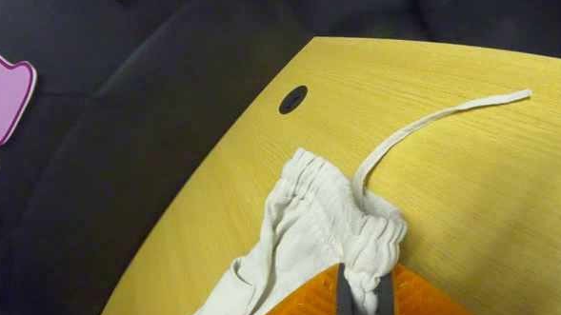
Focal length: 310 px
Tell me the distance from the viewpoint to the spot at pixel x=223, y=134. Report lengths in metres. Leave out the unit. 0.556
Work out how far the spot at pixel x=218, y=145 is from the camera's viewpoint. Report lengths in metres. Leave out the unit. 0.535
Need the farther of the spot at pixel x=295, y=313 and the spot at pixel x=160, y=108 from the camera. spot at pixel x=160, y=108
